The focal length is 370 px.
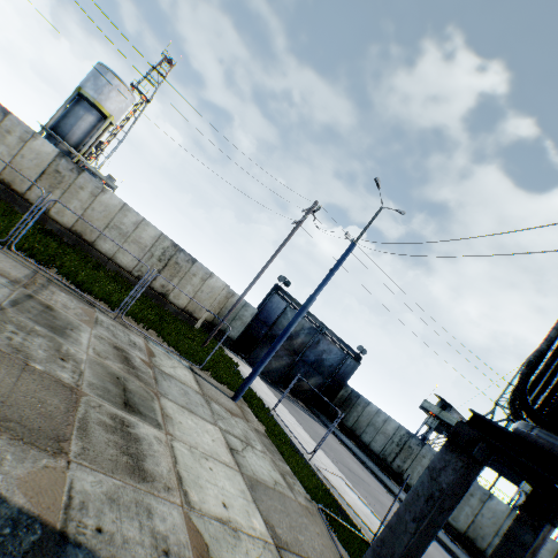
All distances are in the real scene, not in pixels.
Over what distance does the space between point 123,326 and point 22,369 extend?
6.81 meters

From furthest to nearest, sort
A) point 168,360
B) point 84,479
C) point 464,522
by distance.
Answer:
point 464,522 → point 168,360 → point 84,479

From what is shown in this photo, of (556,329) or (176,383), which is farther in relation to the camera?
(176,383)

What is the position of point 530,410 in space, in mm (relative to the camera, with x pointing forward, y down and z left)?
(3304, 1195, -2262)

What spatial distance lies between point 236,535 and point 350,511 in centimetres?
715

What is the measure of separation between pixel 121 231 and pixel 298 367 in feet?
57.1

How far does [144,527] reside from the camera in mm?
4528

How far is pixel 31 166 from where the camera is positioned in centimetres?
1780

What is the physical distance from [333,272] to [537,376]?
10.5 metres

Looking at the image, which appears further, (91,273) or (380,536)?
(91,273)

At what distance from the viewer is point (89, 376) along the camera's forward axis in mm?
7284

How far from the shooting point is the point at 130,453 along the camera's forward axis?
582 cm

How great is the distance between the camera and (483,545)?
19.1 metres

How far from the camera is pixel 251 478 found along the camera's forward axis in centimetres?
836

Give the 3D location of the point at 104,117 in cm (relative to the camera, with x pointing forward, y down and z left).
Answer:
(3443, -1467, 1617)

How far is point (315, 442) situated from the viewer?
62.6 feet

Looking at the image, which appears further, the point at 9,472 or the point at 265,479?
the point at 265,479

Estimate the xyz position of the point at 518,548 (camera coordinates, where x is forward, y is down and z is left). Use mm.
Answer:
(4593, 3463, -3055)

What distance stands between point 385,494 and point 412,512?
62.9 ft

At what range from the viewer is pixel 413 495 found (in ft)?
12.5

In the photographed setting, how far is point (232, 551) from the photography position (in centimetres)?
535

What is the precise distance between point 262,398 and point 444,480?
1511 centimetres

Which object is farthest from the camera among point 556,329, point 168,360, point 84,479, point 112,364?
point 168,360
